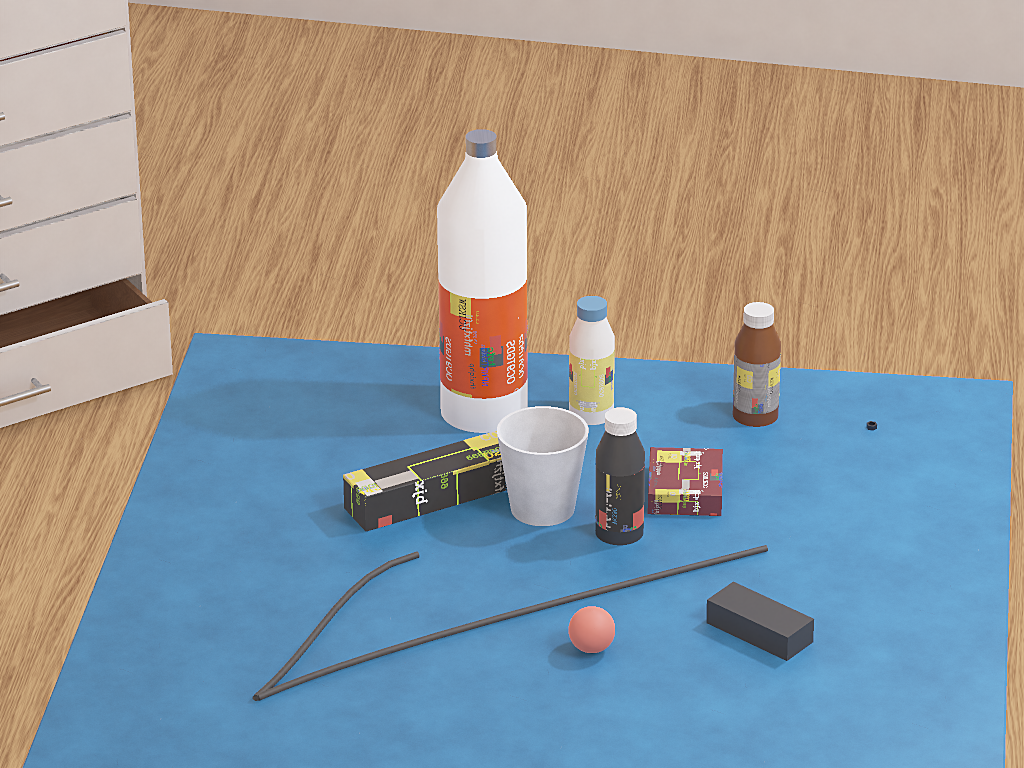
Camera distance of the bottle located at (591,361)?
From the look of it, the bottle located at (591,361) is 371 centimeters from the camera.
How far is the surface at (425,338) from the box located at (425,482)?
In the real scene, the surface at (425,338) and the box located at (425,482) are separated by 190 centimeters, point to point.
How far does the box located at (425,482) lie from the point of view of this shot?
The estimated depth of the box located at (425,482) from the camera is 358 centimeters.
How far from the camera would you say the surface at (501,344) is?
The camera sees the surface at (501,344) at a depth of 368 centimeters.
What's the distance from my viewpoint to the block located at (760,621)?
In this image, the depth of the block located at (760,621) is roughly 340 centimeters.
